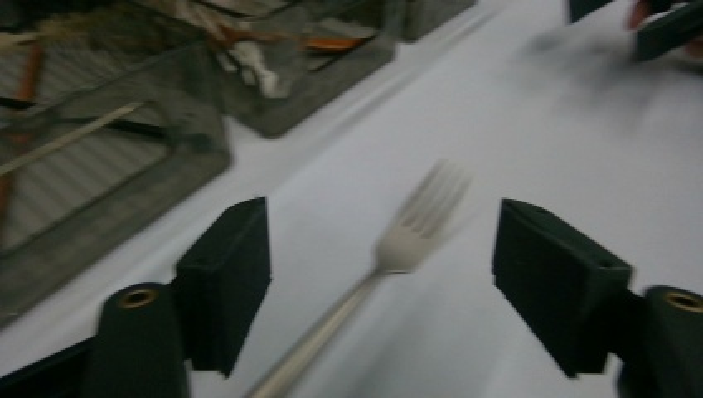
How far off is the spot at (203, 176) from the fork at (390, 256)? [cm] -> 11.0 cm.
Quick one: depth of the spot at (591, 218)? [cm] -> 19.7 cm.
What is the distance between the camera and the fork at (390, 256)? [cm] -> 17.3 cm.
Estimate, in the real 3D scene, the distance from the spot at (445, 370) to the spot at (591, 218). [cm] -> 12.4 cm.
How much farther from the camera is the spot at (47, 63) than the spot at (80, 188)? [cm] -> 8.0 cm.
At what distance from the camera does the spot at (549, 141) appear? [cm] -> 24.0 cm.
